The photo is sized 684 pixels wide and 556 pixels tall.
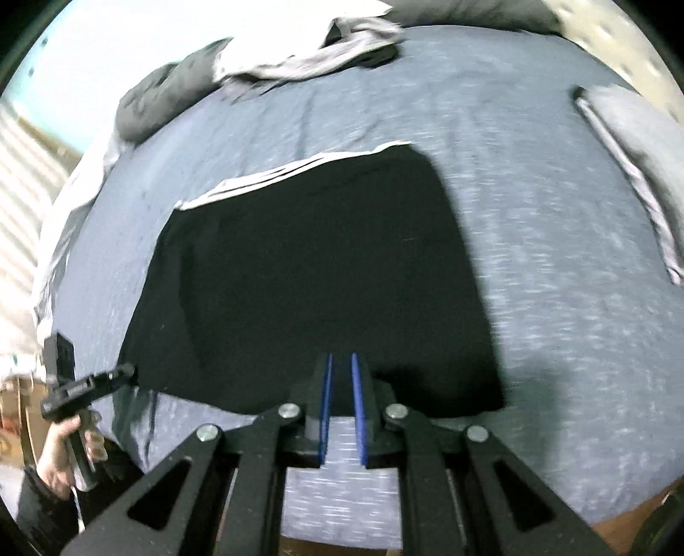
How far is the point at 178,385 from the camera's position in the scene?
26.2 centimetres

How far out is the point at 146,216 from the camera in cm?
45.1

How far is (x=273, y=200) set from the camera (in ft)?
1.014

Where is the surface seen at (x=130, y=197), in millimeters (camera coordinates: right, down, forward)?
(-616, -284, 547)

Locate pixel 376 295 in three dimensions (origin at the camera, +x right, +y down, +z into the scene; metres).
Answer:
(0.031, 0.001, 0.228)

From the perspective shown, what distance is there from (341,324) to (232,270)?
0.156 metres

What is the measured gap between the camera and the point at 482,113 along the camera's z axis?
28.0cm

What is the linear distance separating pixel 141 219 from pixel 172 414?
1.474ft

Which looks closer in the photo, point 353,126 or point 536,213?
point 536,213

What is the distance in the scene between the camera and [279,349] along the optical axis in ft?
0.775

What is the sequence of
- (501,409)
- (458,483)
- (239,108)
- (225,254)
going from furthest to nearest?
(239,108) → (225,254) → (501,409) → (458,483)

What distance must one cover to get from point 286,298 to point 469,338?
0.562 ft

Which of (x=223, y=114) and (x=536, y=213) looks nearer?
(x=536, y=213)

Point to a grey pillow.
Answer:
[632,141]

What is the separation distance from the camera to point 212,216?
346 millimetres

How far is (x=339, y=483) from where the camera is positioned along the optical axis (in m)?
0.182

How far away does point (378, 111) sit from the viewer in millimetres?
338

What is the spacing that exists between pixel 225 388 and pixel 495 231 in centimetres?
31.4
